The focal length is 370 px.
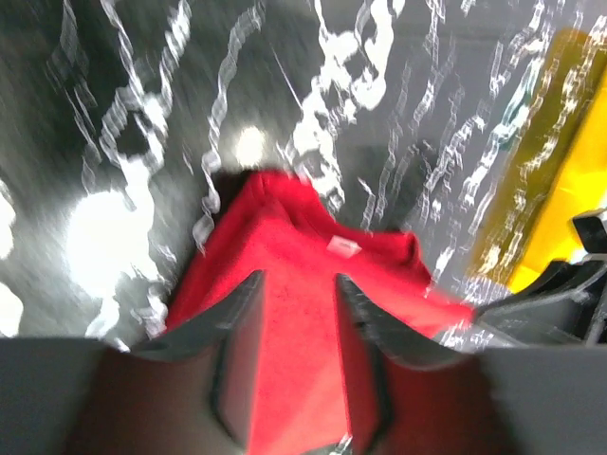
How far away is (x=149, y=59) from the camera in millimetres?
153

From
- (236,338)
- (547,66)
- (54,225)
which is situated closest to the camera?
(236,338)

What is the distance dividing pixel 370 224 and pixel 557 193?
35.5 cm

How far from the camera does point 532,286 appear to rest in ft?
1.115

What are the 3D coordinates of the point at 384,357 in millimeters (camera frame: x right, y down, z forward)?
(14, 23, 67)

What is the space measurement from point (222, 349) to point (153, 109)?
0.410 feet

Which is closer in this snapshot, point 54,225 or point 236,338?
point 236,338

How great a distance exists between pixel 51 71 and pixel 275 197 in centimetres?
11.4

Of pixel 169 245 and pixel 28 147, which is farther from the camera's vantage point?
pixel 169 245

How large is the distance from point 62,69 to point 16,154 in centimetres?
3.7

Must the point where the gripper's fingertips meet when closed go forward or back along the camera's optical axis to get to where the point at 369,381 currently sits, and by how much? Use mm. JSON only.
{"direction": "back", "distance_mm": 67}

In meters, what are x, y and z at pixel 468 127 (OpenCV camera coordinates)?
(0.140, -0.089, 0.316)

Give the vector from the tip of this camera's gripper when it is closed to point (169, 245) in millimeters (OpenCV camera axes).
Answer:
(-70, -12, 47)

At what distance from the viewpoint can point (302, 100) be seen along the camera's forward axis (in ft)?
0.676

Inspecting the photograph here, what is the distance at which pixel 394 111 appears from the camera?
0.253 m

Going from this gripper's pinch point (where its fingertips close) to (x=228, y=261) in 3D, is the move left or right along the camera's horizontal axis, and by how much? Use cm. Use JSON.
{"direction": "left", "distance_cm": 4.0}

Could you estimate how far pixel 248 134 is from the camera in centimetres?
19.6

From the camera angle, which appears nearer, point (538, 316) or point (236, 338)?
point (236, 338)

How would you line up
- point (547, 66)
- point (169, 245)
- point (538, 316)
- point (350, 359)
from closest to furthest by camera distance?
point (350, 359) → point (169, 245) → point (538, 316) → point (547, 66)

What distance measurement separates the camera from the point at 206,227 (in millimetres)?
206

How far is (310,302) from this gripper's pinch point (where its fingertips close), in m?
0.109

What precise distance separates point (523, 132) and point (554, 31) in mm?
92

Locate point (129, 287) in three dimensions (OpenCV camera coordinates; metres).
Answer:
(-0.092, 0.030, 0.193)

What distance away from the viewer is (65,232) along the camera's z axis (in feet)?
0.536

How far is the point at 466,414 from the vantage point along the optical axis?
0.041 m

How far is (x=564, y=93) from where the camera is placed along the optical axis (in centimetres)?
39.7

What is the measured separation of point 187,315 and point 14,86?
0.131 meters
